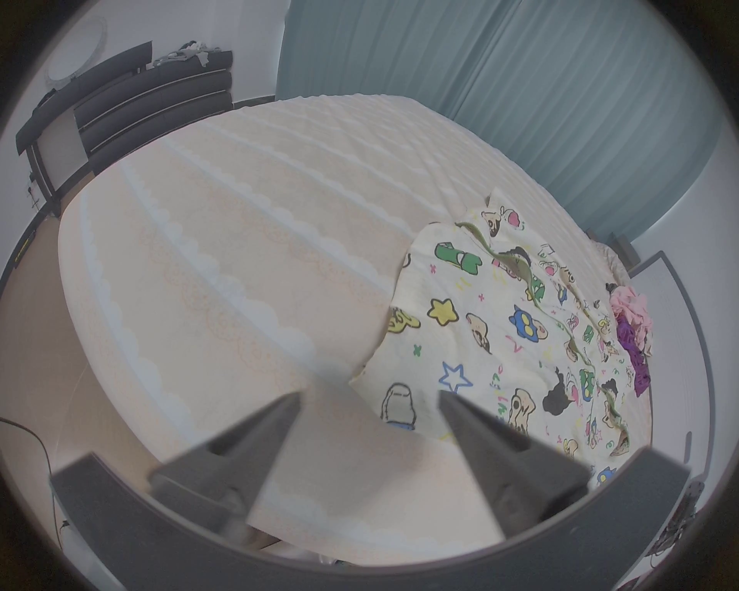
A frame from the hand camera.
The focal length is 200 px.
> Less than 70 millimeters between the lens and pixel (324, 403)?
No
> Which is nearer to the camera, would you say: pixel (297, 445) or pixel (482, 223)?
pixel (297, 445)
> What distance is pixel (524, 137) from the camera at? (in mm) Digits only.
852
> How far is pixel (419, 456) from me, looking through this camera? (in mm) Digits only.
102
> How far does pixel (499, 384) lie from the point of view of this shot? (in mm) Digits only.
137
> If I'm looking through this camera, how far away is pixel (299, 273)? (in mm) Digits only.
140
